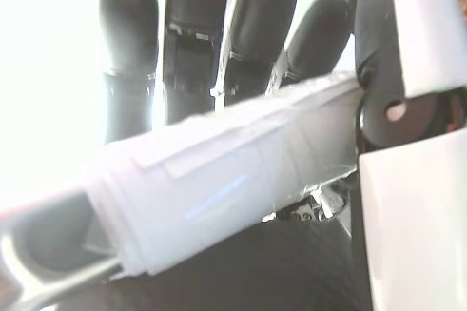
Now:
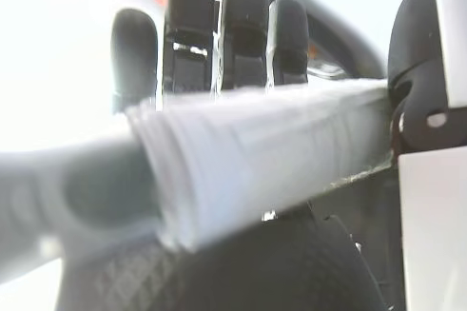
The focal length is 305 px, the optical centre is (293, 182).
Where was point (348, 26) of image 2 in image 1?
out of view
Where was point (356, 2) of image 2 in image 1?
out of view
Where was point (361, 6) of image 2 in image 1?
out of view
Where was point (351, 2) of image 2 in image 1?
out of view
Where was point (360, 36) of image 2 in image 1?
out of view
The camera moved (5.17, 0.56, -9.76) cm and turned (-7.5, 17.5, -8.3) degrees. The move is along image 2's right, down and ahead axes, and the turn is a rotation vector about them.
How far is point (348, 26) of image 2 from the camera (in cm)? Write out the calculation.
Match in image 1: out of view, so can't triangulate
Estimated depth ≈ 20.0 cm
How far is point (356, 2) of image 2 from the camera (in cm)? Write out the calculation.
Match in image 1: out of view, so can't triangulate
Estimated depth ≈ 17.3 cm
